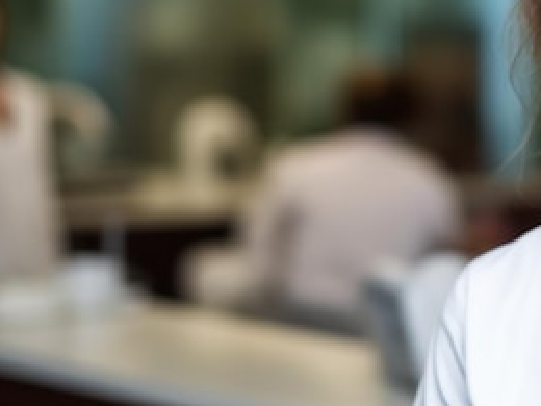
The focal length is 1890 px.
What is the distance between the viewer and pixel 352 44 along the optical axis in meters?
9.15

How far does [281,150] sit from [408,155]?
10.2 feet

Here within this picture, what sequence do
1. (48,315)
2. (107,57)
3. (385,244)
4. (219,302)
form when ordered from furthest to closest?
1. (107,57)
2. (219,302)
3. (385,244)
4. (48,315)

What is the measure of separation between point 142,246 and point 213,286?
0.91m

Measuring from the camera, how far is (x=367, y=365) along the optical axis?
3705mm

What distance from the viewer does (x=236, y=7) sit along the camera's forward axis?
887cm

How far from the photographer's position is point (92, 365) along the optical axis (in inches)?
145

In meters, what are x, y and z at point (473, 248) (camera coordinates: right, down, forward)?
(0.64, 0.15, 5.97)

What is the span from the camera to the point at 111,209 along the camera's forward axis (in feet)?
24.9

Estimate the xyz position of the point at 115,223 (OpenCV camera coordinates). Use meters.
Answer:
(-0.40, 0.05, 4.92)

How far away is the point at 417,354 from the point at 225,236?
179 inches

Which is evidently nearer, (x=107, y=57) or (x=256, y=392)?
(x=256, y=392)

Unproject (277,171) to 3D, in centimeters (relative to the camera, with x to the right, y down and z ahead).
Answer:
(2, -10, 580)

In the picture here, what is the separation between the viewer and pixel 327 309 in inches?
211

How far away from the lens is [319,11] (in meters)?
9.11

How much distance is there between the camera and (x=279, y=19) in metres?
8.99

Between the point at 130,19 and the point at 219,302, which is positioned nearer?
the point at 219,302

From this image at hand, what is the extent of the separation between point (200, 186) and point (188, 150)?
179mm

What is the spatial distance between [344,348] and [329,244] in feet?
5.67

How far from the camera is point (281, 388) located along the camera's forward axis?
3.40 meters

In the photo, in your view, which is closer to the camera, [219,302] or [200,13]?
[219,302]

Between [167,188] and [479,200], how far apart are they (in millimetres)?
1344

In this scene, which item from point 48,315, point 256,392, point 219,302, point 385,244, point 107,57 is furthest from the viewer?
point 107,57
